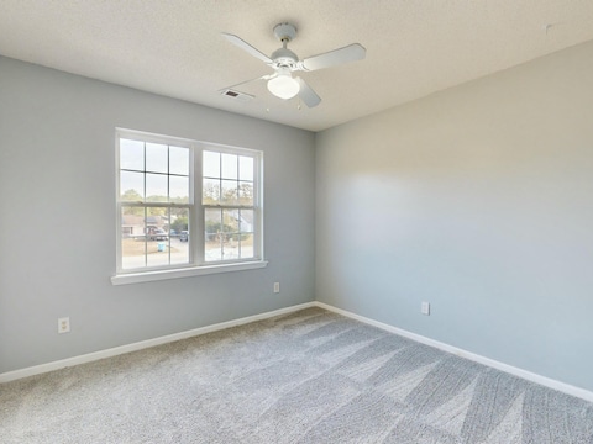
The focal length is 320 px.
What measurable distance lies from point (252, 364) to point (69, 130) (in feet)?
8.17

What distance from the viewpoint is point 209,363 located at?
2.70 meters

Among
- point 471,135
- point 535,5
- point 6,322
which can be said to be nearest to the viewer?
point 535,5

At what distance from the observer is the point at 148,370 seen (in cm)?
254

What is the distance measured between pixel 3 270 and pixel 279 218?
269 cm

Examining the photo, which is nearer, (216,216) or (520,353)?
(520,353)

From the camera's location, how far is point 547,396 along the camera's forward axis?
2.34m

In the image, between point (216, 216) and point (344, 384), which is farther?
point (216, 216)

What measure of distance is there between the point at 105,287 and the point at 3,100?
1.64 m

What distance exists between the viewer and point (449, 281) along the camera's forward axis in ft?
10.1

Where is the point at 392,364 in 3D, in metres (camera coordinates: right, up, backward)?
(0.81, -1.21, -2.77)

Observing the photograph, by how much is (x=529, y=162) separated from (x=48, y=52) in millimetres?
3715

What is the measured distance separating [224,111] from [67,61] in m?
1.50

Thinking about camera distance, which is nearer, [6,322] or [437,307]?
[6,322]

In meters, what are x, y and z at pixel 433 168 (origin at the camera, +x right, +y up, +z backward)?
(1.32, 0.53, -3.20)

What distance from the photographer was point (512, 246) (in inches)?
106

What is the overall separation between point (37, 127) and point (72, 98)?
0.37 m

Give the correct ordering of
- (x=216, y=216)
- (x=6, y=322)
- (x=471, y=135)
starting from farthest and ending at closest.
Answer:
(x=216, y=216) > (x=471, y=135) > (x=6, y=322)

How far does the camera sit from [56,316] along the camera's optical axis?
2498 millimetres

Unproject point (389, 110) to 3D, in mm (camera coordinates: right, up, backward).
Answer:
(1004, 1218, -3541)

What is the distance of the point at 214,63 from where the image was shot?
96.8 inches

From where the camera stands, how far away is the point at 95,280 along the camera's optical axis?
2688mm

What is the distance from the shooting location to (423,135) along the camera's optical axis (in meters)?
3.26
